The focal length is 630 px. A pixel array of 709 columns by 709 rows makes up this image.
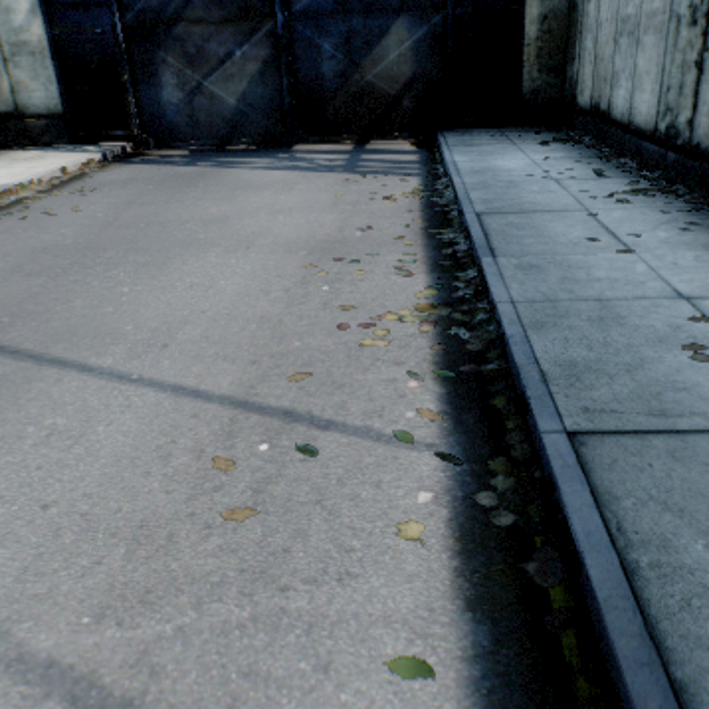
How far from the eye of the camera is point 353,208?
9.03 meters

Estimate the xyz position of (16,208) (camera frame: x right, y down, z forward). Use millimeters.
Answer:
(-5372, -2351, 10204)

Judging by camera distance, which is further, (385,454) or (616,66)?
(616,66)

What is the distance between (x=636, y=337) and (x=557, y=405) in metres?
1.14

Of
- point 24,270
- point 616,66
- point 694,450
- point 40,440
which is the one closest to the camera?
point 694,450

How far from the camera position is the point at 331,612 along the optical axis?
2677mm

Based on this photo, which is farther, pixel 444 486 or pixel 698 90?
pixel 698 90

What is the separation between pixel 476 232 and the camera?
6877 mm

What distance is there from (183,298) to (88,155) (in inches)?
384

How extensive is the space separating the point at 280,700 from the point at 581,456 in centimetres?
178

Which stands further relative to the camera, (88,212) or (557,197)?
(88,212)

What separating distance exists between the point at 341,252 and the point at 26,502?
14.6 feet

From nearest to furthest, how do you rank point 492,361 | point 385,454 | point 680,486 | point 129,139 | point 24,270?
point 680,486 → point 385,454 → point 492,361 → point 24,270 → point 129,139

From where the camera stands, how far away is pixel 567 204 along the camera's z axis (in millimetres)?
7781

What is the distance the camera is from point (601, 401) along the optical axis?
3.62m

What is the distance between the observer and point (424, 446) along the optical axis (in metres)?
3.68

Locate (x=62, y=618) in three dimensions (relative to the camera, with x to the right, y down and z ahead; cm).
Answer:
(-121, 109, 275)

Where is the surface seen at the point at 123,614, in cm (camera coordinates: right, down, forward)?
(-96, 108, 275)

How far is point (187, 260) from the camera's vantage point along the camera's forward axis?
7.20m

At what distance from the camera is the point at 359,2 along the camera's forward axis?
1407 centimetres

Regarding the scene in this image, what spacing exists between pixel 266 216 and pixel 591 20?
8194 millimetres

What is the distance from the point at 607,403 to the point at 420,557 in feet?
4.85

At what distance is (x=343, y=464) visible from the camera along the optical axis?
3.58 metres
